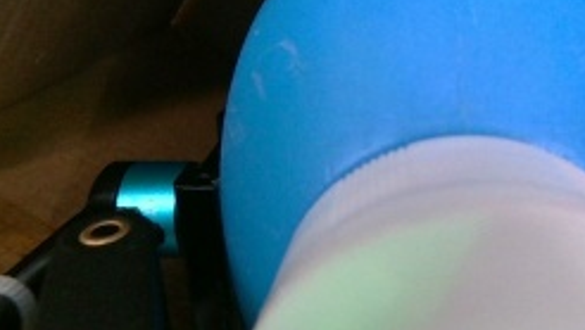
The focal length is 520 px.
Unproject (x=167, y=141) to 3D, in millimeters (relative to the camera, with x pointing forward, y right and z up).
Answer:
(142, -32, 7)

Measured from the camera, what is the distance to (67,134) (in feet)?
0.386

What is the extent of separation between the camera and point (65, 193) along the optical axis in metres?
0.100

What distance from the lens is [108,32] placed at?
0.472 ft

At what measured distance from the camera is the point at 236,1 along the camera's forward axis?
21.2 cm

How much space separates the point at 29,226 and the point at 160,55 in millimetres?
109

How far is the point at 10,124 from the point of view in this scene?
0.356ft

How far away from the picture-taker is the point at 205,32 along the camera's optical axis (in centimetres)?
21.8

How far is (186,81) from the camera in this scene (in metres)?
0.180

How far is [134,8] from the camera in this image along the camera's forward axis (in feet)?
0.497

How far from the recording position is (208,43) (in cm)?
21.9

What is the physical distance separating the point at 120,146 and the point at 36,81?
0.071 ft

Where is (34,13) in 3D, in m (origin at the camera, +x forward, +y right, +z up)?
(0.093, -0.044, 0.026)

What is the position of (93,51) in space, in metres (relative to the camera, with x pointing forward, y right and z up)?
(0.142, -0.051, 0.030)

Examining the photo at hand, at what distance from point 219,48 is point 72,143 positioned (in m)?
0.114

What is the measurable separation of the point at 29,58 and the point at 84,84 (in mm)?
32
